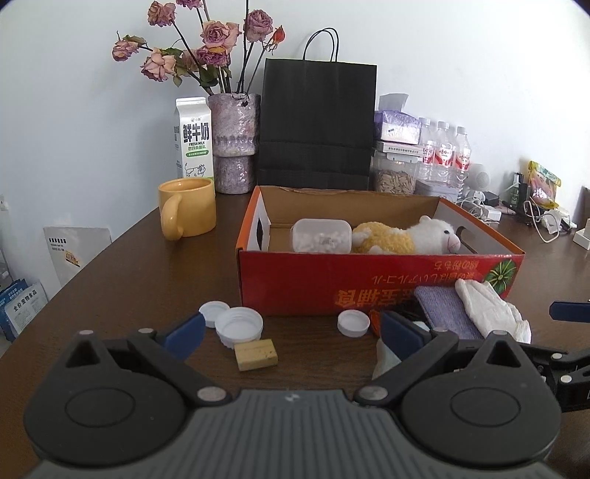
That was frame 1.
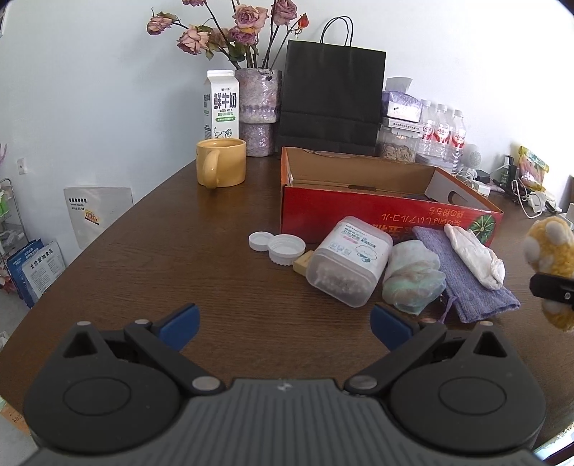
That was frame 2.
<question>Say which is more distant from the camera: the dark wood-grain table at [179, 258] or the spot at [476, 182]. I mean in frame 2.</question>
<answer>spot at [476, 182]</answer>
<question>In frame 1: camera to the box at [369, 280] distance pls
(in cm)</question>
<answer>23.7</answer>
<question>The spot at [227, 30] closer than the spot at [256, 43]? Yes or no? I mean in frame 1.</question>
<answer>Yes</answer>
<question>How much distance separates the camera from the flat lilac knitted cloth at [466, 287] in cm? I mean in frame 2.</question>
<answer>21.9</answer>
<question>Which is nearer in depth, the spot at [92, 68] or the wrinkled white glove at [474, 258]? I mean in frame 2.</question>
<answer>wrinkled white glove at [474, 258]</answer>
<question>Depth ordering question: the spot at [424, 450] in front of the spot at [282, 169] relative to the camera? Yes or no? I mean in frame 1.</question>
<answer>Yes</answer>
